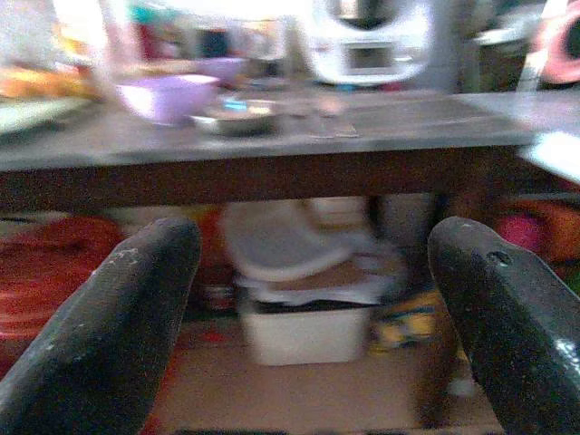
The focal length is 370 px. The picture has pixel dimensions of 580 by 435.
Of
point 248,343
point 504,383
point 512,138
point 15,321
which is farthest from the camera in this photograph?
point 248,343

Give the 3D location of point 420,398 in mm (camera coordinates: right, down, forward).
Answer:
(285, 409, 826)

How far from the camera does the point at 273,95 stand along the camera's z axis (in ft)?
2.395

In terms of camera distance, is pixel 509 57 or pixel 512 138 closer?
pixel 512 138

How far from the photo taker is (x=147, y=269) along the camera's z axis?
0.070 meters

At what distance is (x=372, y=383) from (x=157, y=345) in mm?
964

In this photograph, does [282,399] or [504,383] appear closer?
[504,383]

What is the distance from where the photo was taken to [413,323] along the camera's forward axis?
0.972m

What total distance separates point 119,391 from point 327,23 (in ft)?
2.909

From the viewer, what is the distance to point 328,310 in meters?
0.899

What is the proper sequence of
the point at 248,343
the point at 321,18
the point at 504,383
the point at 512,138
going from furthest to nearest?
the point at 248,343
the point at 321,18
the point at 512,138
the point at 504,383

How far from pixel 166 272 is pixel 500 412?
7.1 centimetres

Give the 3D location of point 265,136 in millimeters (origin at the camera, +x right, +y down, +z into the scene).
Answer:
(-36, -106, 481)

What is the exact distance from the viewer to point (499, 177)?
50.5cm

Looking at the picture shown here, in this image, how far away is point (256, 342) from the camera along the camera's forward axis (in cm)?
93.6

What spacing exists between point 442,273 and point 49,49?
0.979m

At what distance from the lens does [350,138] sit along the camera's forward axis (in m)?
0.466

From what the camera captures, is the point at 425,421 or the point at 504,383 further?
the point at 425,421

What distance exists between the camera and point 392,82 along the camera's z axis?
0.826 m

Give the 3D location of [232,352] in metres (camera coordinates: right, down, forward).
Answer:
(-0.165, 0.368, 0.994)

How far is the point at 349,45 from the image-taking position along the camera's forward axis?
814 millimetres

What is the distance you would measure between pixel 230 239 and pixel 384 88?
20.84 inches

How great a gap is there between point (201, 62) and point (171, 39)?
0.172 meters
